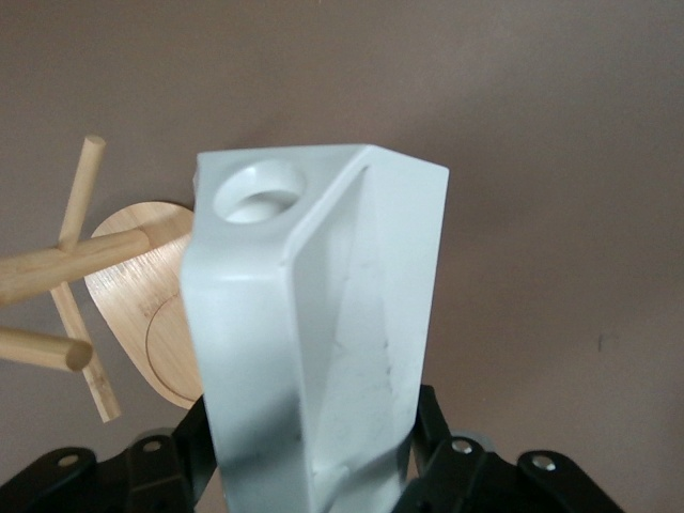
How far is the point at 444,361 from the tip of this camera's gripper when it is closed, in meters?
0.305

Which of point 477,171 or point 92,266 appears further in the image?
point 477,171

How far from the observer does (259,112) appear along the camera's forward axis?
38.2 centimetres

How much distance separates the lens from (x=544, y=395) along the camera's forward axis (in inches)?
18.24

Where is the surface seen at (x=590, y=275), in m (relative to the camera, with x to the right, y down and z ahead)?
(0.265, 0.015, 0.445)

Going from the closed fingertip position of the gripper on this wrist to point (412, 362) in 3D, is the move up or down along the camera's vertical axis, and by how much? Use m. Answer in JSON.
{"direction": "up", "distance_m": 0.029}

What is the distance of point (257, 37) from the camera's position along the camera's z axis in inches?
14.65

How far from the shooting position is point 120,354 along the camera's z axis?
0.404m

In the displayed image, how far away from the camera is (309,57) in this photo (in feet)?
1.245

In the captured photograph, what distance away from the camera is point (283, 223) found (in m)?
0.089

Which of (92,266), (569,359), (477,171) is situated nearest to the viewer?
(92,266)

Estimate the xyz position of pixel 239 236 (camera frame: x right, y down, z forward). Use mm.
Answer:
(-22, -5, 87)

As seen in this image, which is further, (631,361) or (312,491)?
(631,361)

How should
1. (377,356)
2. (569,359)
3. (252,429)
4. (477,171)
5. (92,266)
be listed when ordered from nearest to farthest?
(252,429) < (377,356) < (92,266) < (477,171) < (569,359)

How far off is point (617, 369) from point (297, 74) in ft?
1.539

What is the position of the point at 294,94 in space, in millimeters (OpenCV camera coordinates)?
(-47, -155, 383)

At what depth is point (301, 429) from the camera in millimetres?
98

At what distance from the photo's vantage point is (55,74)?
358 millimetres

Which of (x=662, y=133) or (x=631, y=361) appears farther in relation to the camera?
(x=631, y=361)

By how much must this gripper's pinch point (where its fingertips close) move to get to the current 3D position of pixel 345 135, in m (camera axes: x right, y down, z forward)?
(0.011, -0.182, 0.230)

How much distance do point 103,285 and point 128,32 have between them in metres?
0.226

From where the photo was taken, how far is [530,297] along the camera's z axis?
442mm

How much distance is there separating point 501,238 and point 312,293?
14.66 inches

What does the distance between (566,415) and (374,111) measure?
39.8cm

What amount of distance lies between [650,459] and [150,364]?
579mm

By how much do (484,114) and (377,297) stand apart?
34.8 cm

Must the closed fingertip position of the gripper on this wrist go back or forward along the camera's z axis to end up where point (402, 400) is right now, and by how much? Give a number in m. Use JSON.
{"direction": "back", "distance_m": 0.028}
